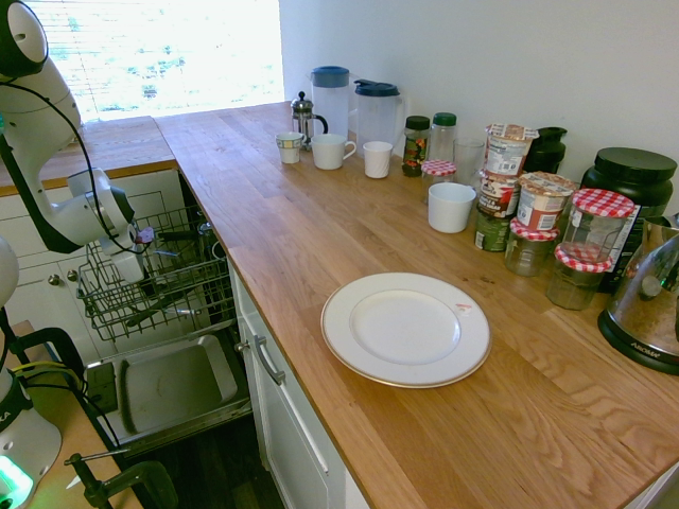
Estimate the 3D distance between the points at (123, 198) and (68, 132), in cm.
19.2
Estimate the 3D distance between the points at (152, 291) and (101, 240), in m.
0.191
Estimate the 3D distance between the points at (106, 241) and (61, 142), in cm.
28.5
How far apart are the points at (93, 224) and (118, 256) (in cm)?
11.5
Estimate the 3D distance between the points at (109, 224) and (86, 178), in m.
0.118
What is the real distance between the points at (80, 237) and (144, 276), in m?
0.229
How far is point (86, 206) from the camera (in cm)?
80.7
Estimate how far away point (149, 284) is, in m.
1.032
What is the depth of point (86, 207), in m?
0.807
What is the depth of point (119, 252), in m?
0.912
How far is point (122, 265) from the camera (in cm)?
91.3
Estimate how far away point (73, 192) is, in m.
0.876
